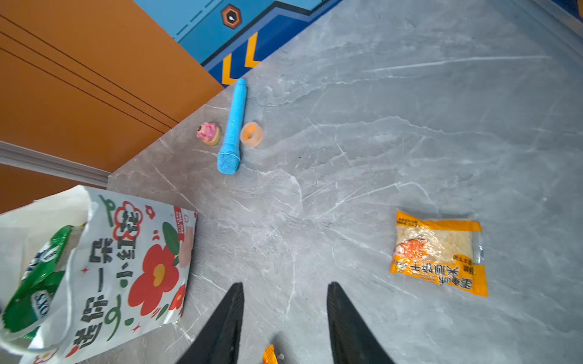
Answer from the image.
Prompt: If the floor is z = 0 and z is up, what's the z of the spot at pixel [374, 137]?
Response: roughly 0.00 meters

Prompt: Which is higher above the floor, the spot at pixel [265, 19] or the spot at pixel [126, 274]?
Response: the spot at pixel [126, 274]

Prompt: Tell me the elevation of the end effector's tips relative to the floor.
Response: roughly 0.24 meters

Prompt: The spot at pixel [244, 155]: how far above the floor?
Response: roughly 0.00 meters

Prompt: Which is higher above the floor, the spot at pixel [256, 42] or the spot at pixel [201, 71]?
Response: the spot at pixel [201, 71]

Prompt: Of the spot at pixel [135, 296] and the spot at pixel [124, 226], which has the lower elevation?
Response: the spot at pixel [135, 296]

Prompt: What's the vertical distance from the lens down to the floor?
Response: roughly 0.33 meters

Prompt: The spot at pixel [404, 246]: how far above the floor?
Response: roughly 0.02 meters

